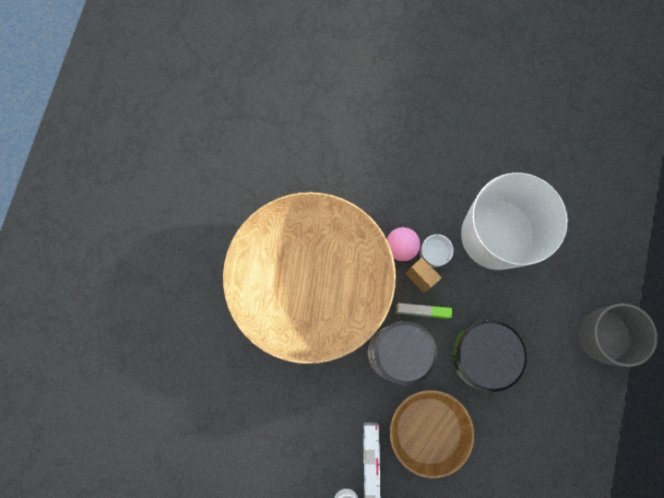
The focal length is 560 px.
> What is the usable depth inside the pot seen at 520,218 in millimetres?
87
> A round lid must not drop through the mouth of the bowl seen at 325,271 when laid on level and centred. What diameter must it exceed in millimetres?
194
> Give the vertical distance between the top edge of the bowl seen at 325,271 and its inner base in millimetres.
74
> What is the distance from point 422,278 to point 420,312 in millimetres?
51
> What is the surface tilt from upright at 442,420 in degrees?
90
